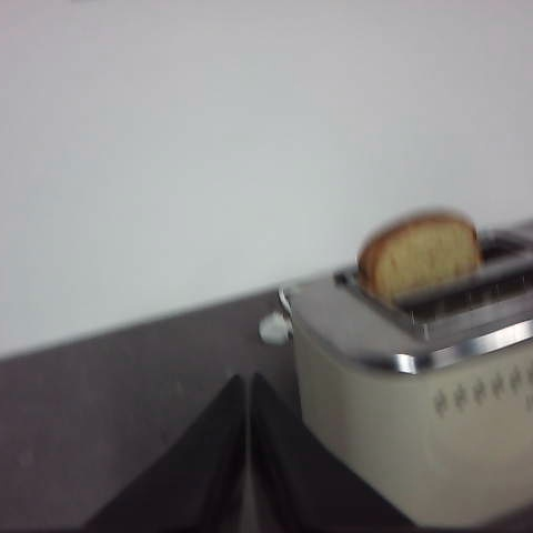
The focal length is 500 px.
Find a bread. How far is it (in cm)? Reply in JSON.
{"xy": [429, 249], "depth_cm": 39.8}
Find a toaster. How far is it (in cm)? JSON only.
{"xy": [451, 393], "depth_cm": 30.9}
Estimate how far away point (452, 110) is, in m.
0.838
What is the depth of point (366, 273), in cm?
39.7
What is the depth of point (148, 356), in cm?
69.6
